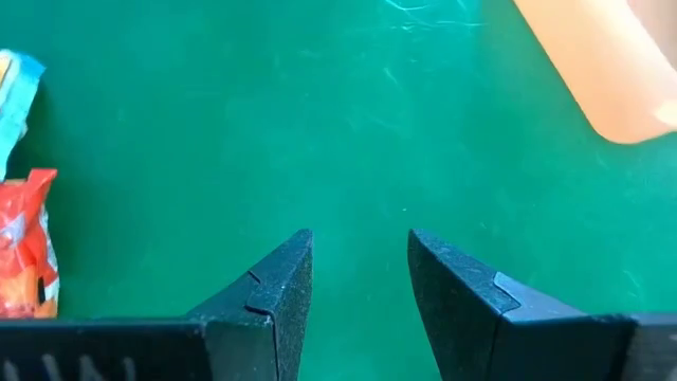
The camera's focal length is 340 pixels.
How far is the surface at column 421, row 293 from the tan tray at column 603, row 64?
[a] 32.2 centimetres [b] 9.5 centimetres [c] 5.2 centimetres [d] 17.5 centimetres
d

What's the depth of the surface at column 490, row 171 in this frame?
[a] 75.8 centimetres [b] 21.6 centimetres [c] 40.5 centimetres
b

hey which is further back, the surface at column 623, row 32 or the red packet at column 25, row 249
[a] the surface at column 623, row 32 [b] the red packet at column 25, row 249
b

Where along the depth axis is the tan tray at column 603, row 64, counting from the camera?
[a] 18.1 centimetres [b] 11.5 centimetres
a

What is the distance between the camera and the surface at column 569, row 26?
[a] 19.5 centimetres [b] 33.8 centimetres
a

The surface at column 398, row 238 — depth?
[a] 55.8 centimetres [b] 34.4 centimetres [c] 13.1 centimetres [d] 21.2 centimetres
d

